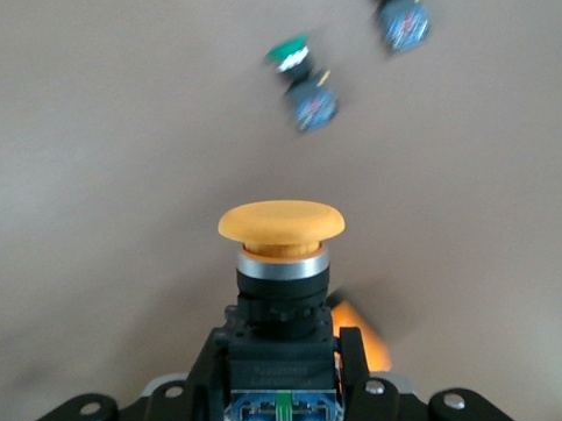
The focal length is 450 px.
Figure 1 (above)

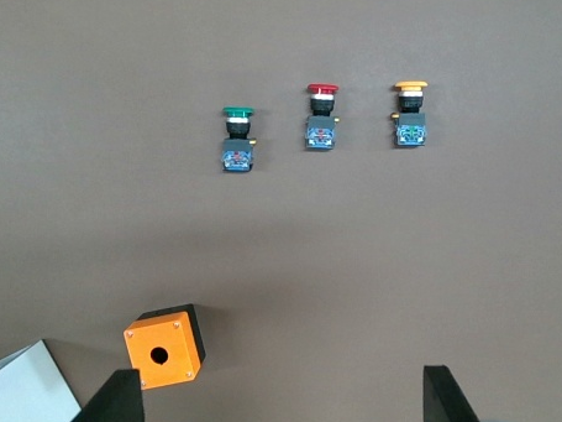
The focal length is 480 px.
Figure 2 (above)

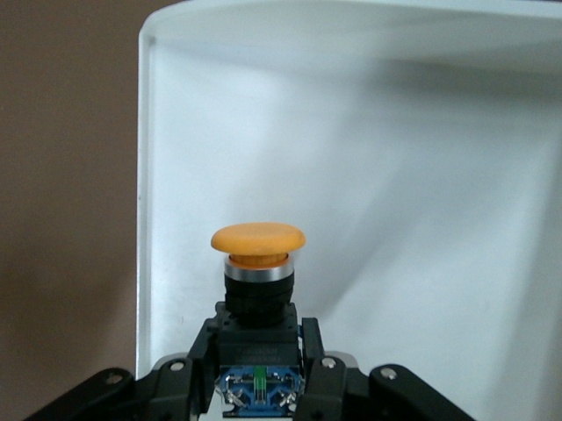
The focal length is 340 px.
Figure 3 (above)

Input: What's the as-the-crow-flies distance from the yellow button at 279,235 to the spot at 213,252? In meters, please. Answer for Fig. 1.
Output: 0.358
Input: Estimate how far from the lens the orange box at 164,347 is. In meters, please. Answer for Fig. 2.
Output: 0.596
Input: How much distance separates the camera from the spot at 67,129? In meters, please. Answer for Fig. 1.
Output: 0.452
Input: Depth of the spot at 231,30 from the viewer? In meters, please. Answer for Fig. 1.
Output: 0.407
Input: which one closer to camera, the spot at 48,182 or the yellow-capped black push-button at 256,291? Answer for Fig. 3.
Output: yellow-capped black push-button at 256,291
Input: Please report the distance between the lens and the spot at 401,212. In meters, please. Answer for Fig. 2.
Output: 0.615
